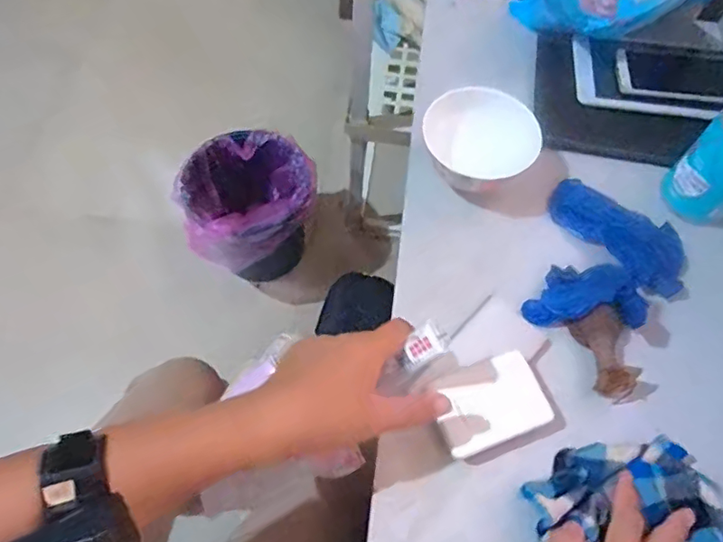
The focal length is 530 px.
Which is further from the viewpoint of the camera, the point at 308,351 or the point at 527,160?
the point at 527,160

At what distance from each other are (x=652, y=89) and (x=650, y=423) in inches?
15.65

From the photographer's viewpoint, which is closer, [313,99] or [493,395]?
[493,395]

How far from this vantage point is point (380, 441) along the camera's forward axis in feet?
1.473

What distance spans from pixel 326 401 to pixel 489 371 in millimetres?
169

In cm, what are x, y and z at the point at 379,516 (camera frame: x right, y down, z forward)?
(1.4, 19.9, 42.8)

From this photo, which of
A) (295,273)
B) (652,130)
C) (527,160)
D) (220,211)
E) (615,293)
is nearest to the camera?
(615,293)

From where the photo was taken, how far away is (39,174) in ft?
6.079

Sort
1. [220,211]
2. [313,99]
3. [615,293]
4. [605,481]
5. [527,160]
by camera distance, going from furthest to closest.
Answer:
[313,99]
[220,211]
[527,160]
[615,293]
[605,481]

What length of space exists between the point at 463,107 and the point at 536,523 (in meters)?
0.394

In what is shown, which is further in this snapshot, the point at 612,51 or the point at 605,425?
the point at 612,51

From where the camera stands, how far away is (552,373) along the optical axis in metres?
0.484

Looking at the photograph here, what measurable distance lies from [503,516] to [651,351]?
216mm

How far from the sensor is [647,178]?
0.591 m

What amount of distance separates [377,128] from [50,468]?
0.813m

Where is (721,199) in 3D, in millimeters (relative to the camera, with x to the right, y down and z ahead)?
(364, -73, 535)

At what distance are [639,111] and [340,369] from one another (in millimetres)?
499

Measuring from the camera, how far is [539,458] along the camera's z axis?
1.469 feet

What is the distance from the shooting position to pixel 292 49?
5.867 ft

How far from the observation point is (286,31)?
68.25 inches

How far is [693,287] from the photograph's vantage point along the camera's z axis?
1.735ft

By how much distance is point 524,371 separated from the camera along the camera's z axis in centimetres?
46.1

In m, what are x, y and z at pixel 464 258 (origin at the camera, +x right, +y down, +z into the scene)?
(0.104, -0.012, 0.534)
